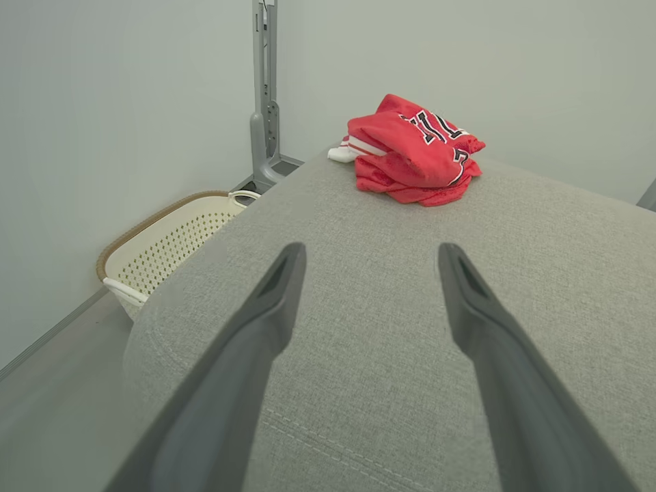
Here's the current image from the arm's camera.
Would you say the basket @ (167, 246) sits under 40in away from the camera? Answer yes or no.
Yes.
What is the depth value of the garment @ (413, 151)? Give it in inches. Tell me briefly.
Roughly 13.2in.
Distance between the garment @ (413, 151) and the basket @ (167, 246) please
Give it in inches. Tell me briefly.
About 20.6in apart.
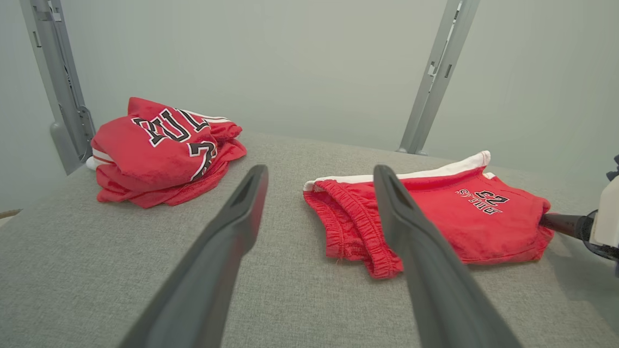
Would you say the shorts @ (450, 215) sits under 8in away from the camera? Answer yes or no.
No.
What is the depth value of the surface at (334, 214)? Give it in inches. Tell me briefly.
Roughly 11.2in.
Distance between the shorts @ (450, 215) and the surface at (411, 115) please
Give it in inches. Tell me briefly.
About 20.3in apart.
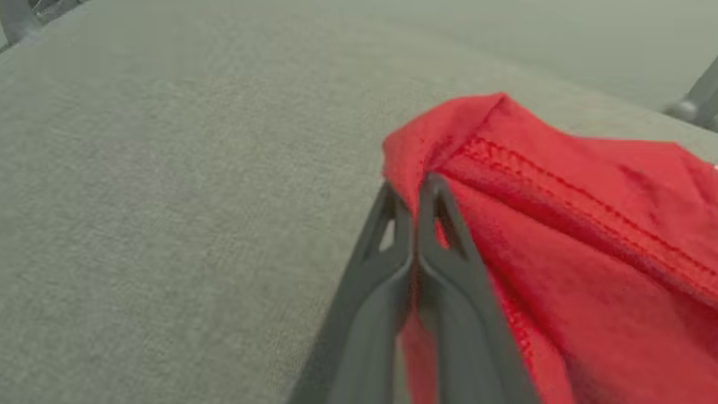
Would you say the surface at (79, 153) sits under 20in away from the camera? Answer yes or no.
Yes.
What is the depth value of the surface at (143, 378)? Give it in inches. Tell me briefly.
Roughly 7.3in.
Distance between the surface at (345, 120) and the surface at (79, 153) please
Give it in inches. Tell me briefly.
About 5.6in apart.
